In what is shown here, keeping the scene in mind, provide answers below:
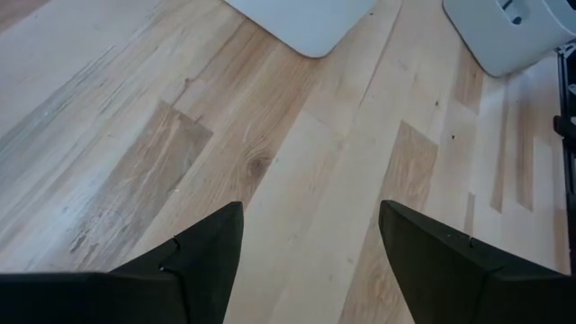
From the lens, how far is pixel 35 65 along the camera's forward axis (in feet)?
0.556

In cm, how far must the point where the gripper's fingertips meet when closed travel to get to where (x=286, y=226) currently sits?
8.9

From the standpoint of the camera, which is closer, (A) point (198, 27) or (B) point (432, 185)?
(A) point (198, 27)

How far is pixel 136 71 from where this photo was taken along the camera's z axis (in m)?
0.191

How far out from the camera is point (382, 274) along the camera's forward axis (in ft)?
0.690

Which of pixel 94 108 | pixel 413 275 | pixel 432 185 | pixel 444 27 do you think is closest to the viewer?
pixel 413 275

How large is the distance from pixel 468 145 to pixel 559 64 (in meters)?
0.318

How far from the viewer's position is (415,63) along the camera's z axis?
311 millimetres

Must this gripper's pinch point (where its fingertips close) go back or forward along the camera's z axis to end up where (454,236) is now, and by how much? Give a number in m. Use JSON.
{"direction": "back", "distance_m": 0.033}

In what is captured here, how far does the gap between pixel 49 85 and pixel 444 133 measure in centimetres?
31.9

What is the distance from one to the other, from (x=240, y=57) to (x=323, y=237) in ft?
0.492

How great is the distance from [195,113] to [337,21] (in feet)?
0.390

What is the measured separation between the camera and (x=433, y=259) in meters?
0.074

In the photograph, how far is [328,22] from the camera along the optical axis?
0.688 ft

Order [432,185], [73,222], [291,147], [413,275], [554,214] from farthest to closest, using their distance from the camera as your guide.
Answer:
[554,214] > [432,185] > [291,147] > [73,222] > [413,275]

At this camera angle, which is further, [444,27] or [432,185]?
[444,27]

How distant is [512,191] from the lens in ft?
0.988

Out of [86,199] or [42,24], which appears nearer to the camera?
[86,199]

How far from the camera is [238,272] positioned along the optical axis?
0.174m

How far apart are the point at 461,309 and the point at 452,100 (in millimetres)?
302

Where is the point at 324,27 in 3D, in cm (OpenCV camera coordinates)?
(2.6, -10.2, 21.6)

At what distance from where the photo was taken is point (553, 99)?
1.335ft

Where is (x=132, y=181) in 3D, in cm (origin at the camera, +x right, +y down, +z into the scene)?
(-9.1, 1.0, 16.9)

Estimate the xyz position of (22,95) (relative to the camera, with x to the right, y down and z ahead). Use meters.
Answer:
(-0.150, -0.039, 0.162)

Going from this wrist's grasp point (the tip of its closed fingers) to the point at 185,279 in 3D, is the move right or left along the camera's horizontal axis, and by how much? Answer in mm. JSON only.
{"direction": "left", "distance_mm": 31}

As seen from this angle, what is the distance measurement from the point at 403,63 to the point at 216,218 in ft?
0.936

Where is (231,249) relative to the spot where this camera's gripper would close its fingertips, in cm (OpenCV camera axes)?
(-2.8, 0.7, -2.1)
